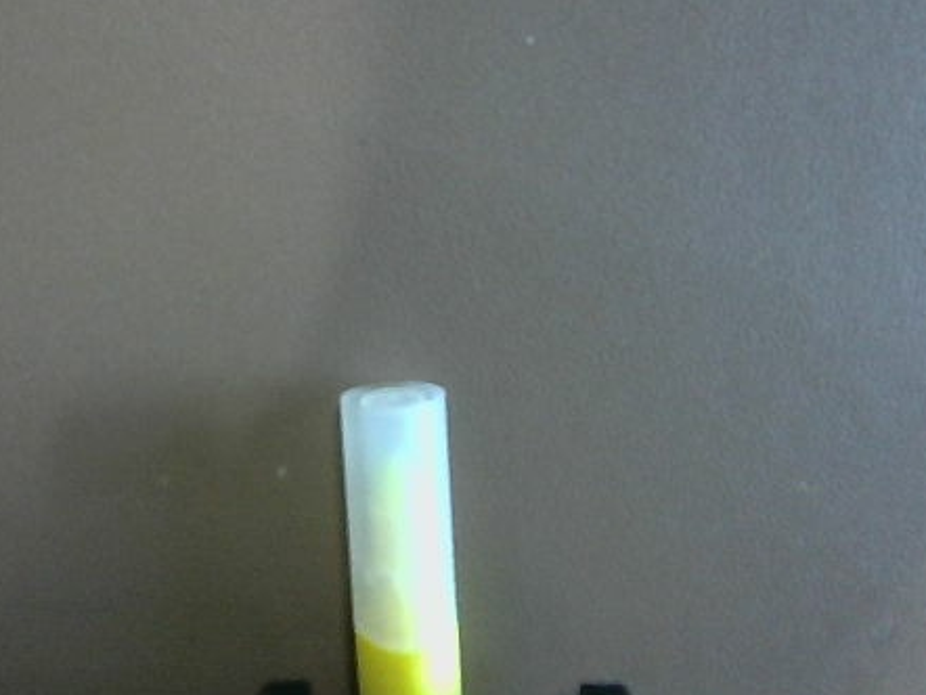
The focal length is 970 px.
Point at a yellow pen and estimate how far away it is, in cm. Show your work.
Location: (401, 539)
Edges: (349, 554), (453, 548)
Span in the image = sqrt((453 - 349)^2 + (554 - 548)^2) = 104 px
Physical span: about 1.6 cm
Depth = focal length * physical span / span in the image = 970 * 1.6 / 104 = 14.9 cm
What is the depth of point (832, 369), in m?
0.153
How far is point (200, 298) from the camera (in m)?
0.147
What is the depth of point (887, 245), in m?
0.153
